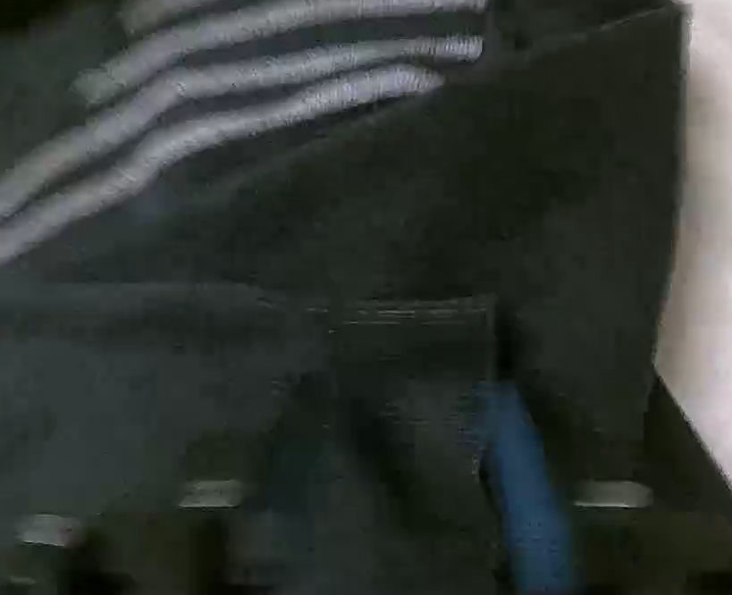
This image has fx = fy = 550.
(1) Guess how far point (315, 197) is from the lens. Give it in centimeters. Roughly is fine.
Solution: 10 centimeters
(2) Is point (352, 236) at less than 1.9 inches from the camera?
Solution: No
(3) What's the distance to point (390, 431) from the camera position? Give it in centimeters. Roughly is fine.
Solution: 10 centimeters
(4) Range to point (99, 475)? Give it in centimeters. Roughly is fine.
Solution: 11 centimeters
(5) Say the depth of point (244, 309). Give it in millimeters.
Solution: 108 millimeters
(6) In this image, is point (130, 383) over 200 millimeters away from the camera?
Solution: No
